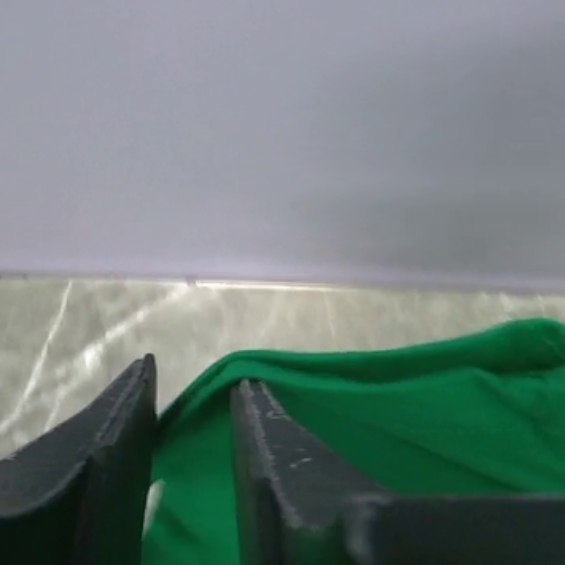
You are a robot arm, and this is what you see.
you're the gripper. is the green cloth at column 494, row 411 less than 5 inches from your fingertips?
A. No
B. Yes
Answer:
A.
